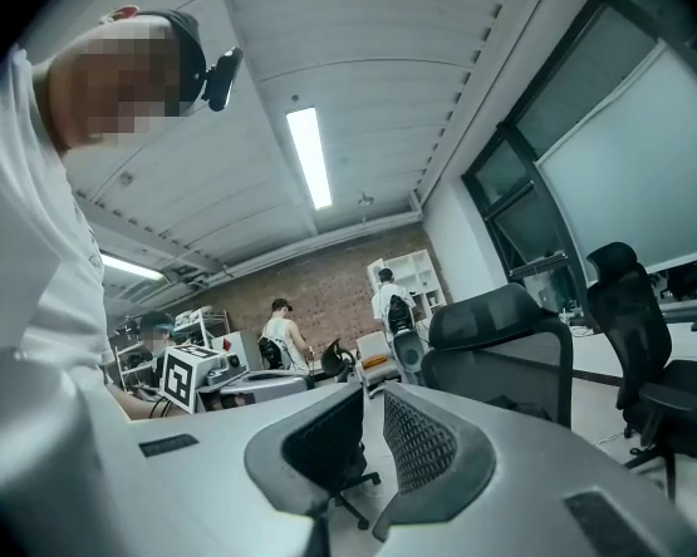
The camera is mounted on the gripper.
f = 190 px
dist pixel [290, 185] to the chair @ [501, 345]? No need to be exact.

218 centimetres.

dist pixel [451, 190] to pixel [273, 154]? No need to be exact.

218 centimetres.

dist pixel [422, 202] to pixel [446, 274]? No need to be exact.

128 centimetres.

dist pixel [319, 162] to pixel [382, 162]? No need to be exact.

104 centimetres.

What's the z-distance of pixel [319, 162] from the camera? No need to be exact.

152 centimetres.

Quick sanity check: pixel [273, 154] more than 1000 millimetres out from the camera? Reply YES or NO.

YES.

